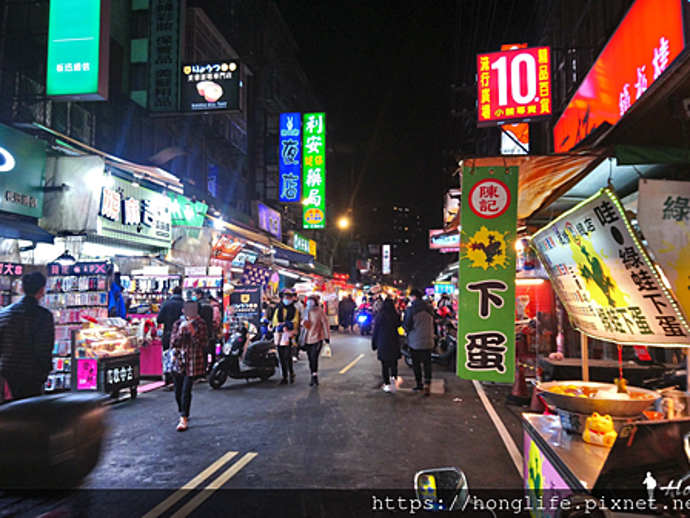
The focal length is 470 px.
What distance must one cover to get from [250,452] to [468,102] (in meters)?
27.4

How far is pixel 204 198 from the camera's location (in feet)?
47.8

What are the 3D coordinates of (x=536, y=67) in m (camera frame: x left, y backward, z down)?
(-4.61, -11.50, -4.62)

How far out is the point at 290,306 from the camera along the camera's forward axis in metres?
12.6

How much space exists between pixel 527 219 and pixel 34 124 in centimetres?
1022

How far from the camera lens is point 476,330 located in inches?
187

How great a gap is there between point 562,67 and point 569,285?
47.1 ft

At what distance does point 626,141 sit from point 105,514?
18.6ft

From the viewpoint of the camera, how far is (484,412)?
8776 mm

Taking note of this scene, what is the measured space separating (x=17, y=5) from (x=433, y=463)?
1467cm

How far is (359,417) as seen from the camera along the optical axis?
831 centimetres

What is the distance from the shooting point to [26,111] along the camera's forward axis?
1176 cm

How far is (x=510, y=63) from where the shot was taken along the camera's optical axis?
11.7m

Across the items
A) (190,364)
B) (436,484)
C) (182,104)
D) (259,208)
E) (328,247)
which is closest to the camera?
(436,484)

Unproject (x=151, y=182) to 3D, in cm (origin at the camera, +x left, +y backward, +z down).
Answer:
(563, -1358, -222)

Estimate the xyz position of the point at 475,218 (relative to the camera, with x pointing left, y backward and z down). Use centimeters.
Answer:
(-131, -481, -41)

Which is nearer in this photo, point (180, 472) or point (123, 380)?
point (180, 472)

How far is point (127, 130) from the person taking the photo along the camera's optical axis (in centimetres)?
1596

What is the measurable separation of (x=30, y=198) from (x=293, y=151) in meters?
16.4

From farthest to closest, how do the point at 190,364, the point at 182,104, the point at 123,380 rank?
1. the point at 182,104
2. the point at 123,380
3. the point at 190,364

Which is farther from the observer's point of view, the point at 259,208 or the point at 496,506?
the point at 259,208

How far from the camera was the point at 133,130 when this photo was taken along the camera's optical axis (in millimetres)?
16352

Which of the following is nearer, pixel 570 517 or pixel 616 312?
pixel 570 517
